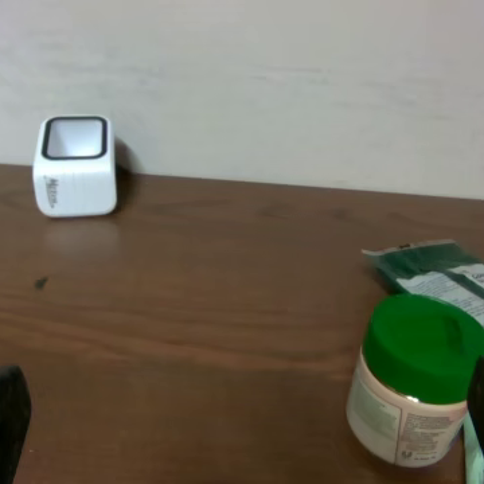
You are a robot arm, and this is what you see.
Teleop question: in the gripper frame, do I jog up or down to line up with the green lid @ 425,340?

Down

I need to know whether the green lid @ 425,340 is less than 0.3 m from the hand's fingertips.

Yes

